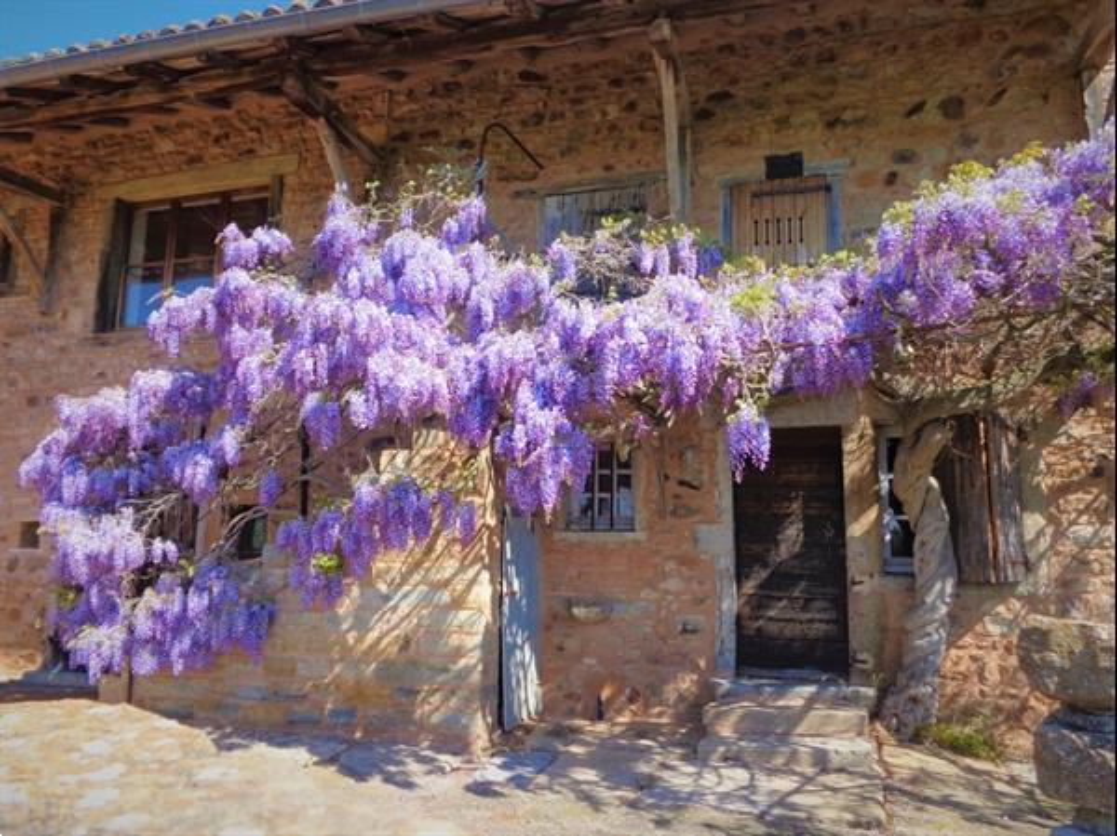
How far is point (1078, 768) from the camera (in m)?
2.77
